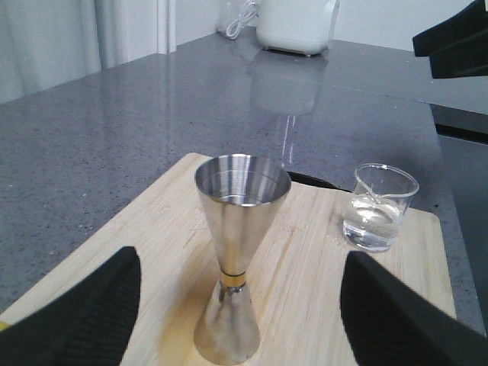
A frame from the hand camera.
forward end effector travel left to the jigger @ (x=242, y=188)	3.5 in.
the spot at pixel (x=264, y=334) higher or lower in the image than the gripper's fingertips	Lower.
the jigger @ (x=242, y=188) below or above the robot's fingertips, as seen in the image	Above.
